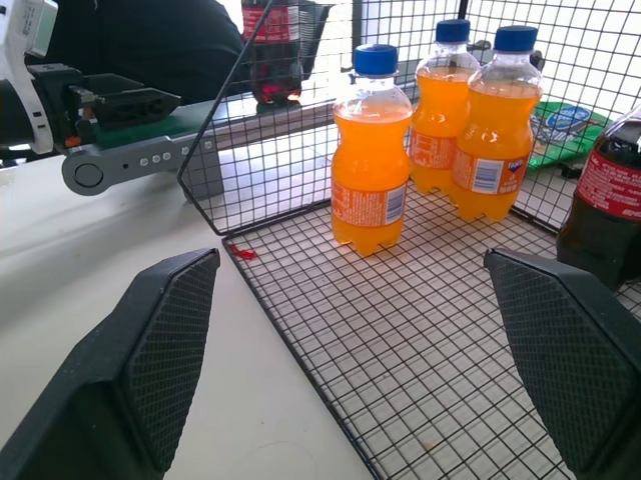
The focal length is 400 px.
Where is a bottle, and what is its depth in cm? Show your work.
Pixel: (373, 115)
Endpoints: (368, 254), (375, 45)
Size in pixels = sqrt((375 - 368)^2 + (254 - 45)^2) = 209 px
Actual size ≈ 16.0 cm
Distance from the camera = focal length * actual size / size in pixels = 400 * 16.0 / 209 = 30.6 cm
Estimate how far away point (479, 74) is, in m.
0.32
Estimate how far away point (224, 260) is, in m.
0.34
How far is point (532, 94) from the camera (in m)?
0.31
